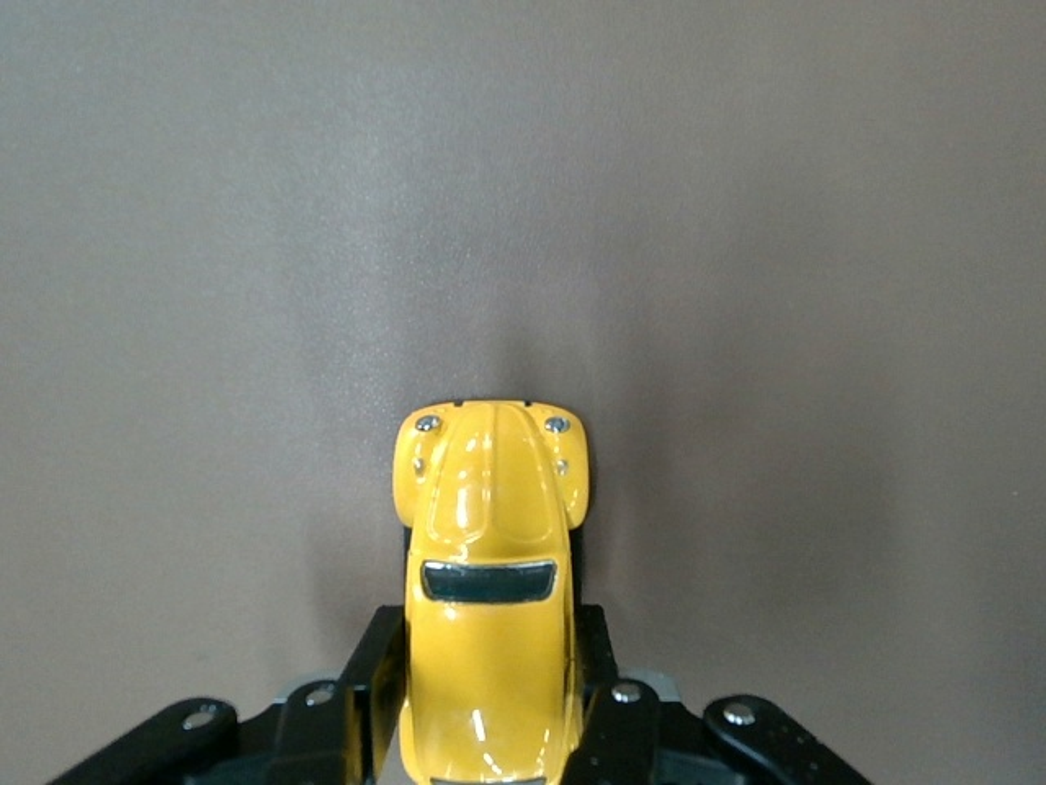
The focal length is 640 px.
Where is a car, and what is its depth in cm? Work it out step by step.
Pixel: (487, 473)
Edges: (406, 592), (574, 592)
Size in the image = 574 - 406 = 168 px
Actual size ≈ 3.8 cm
Distance = focal length × actual size / size in the image = 640 × 3.8 / 168 = 14.5 cm
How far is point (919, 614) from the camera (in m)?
0.17
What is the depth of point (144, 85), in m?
0.15
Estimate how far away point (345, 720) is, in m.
0.11
